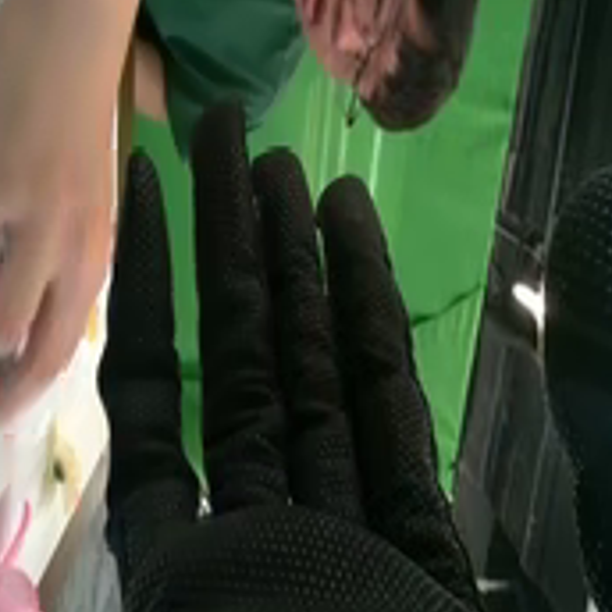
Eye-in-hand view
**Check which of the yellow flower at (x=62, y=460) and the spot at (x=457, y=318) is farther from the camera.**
the spot at (x=457, y=318)

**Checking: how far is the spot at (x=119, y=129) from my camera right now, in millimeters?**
approx. 426 mm

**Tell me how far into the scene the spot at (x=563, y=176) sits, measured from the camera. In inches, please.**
approx. 87.2 in

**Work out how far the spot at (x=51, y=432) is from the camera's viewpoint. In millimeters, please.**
approx. 317 mm

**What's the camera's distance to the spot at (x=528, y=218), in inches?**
approx. 95.4 in

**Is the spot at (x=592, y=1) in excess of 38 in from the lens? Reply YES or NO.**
YES

